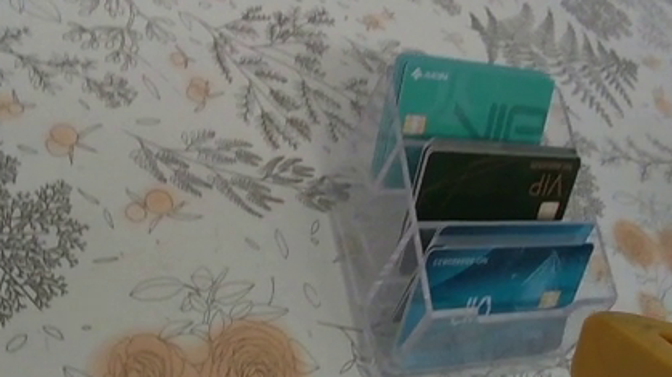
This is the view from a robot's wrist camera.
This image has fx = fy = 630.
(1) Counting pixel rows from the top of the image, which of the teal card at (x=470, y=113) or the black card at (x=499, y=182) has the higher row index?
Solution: the black card
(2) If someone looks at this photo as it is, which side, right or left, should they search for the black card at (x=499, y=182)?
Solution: right
